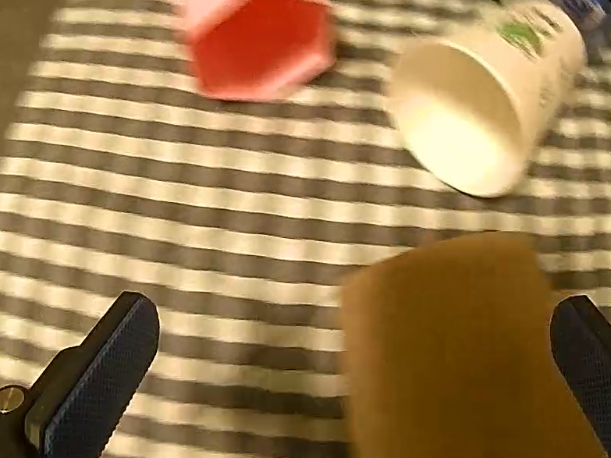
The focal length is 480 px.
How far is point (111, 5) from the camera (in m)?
0.23
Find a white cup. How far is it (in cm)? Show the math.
Pixel: (477, 94)
Edges: (408, 43), (550, 122)
Size in pixels = √((550 − 408)² + (122 − 43)²) = 162 px
Real size ≈ 6.4 cm
Depth = focal length × real size ÷ size in pixels = 480 × 6.4 ÷ 162 = 19.0 cm
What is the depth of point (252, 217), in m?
0.20
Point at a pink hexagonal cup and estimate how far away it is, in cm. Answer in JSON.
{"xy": [255, 20], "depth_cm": 18.0}
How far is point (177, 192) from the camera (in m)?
0.20
